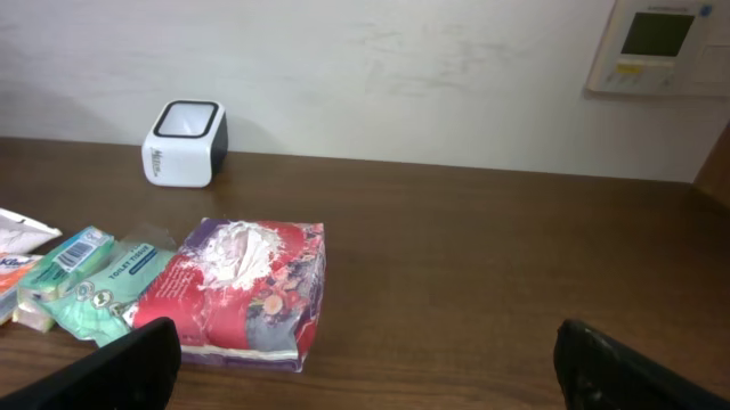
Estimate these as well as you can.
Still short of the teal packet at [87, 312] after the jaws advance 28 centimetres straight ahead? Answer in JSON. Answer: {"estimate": false}
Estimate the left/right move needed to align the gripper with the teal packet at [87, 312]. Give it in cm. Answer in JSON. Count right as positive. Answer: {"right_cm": -19.5}
